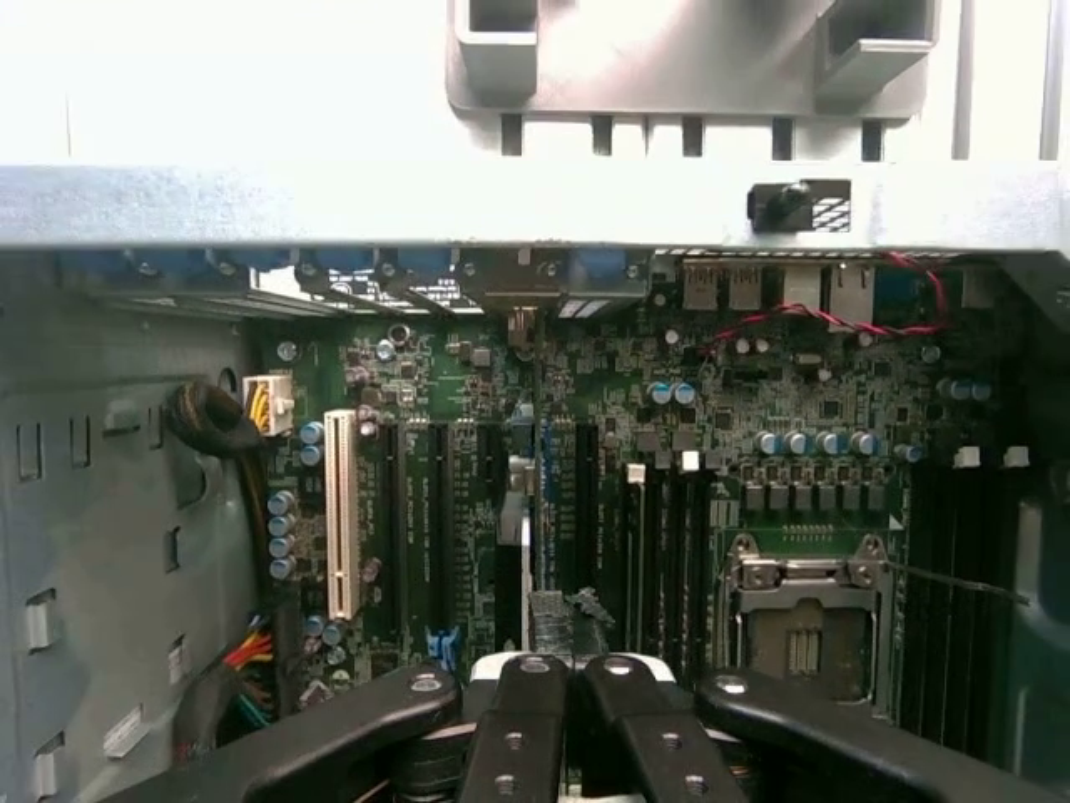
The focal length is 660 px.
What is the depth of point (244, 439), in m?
0.23
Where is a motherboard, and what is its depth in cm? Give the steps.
Position in the image: (671, 477)
Opposite edges: (269, 476), (913, 492)
Span in the image = sqrt((913 - 269)^2 + (492 - 476)^2) = 644 px
Physical span ≈ 27.5 cm
Distance = focal length * physical span / span in the image = 660 * 27.5 / 644 = 28.2 cm
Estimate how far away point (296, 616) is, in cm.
27.6
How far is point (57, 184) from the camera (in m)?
0.12
